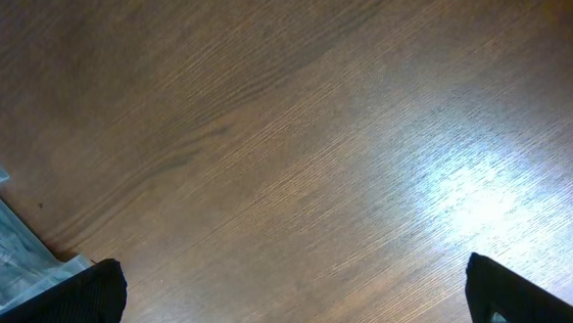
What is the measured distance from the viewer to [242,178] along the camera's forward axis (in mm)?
333

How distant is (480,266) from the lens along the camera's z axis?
0.290 ft

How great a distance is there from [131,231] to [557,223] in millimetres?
444

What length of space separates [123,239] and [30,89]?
17.4 centimetres

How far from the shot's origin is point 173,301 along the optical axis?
1.209 feet

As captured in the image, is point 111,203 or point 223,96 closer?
point 223,96

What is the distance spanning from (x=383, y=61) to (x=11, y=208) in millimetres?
405

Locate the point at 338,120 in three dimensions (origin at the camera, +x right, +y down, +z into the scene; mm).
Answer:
(50, -40, 318)

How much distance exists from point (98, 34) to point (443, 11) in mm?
315

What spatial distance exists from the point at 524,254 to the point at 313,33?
318mm

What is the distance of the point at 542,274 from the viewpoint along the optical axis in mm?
359

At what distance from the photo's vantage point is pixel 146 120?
319mm

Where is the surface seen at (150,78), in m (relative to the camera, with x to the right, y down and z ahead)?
(-0.128, -0.079, 0.309)

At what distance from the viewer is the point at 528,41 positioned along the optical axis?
0.300 m

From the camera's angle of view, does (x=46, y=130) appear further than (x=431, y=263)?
No

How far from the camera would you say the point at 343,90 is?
0.311m

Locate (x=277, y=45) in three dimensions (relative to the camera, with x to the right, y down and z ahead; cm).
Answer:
(-0.8, -10.6, 30.2)

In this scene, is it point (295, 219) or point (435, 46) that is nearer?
point (435, 46)

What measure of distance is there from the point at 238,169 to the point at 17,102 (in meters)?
0.224

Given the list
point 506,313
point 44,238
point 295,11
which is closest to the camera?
point 506,313

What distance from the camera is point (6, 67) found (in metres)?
0.307

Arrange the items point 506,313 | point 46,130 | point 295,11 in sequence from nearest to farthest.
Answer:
point 506,313 → point 295,11 → point 46,130

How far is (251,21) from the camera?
0.297 meters
